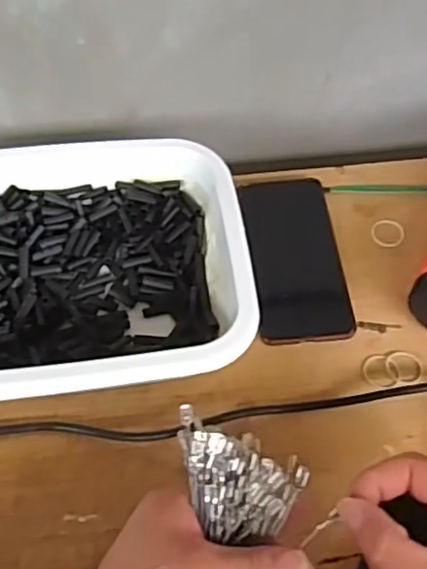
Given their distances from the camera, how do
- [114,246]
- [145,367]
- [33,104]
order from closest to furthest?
1. [145,367]
2. [114,246]
3. [33,104]

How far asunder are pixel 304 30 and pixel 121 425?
0.37 metres

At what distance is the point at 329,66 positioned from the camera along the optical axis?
2.020 ft

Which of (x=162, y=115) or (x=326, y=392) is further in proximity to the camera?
(x=162, y=115)

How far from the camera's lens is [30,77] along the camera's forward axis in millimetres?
593

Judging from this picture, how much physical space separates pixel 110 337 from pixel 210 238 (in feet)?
0.37

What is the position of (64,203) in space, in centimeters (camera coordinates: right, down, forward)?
(-12.6, -6.8, 55.3)

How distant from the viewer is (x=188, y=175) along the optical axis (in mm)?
560

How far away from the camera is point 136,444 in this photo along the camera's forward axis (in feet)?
1.60

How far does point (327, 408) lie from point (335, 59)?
1.056 feet

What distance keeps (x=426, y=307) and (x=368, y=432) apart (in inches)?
4.18

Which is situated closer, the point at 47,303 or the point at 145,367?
the point at 145,367

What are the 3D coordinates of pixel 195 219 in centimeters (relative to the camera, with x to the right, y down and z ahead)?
(-1.6, -5.5, 55.6)

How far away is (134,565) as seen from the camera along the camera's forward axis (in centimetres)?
36.8

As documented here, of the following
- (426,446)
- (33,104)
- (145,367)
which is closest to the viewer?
(145,367)

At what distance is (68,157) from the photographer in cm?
57.3

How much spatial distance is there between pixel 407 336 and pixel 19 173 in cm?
35.2

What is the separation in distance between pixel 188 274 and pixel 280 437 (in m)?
0.15

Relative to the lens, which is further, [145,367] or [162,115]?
[162,115]

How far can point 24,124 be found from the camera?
0.63m

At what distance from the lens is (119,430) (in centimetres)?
49.9

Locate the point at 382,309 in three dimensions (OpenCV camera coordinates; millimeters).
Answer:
(140, 21, 553)

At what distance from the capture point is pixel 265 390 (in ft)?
1.70
